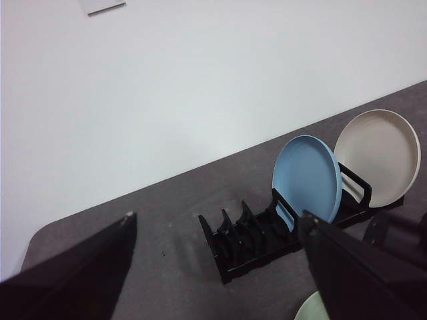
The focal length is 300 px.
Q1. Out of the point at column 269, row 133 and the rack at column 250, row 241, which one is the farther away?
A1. The point at column 269, row 133

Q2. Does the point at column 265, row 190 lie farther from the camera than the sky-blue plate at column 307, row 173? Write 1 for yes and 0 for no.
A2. 1

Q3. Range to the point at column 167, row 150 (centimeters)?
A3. 87.2 centimeters

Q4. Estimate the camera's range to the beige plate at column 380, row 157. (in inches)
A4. 24.3 inches

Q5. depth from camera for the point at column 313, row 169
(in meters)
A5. 0.598 meters

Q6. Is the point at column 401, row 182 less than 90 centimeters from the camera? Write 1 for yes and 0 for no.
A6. 1

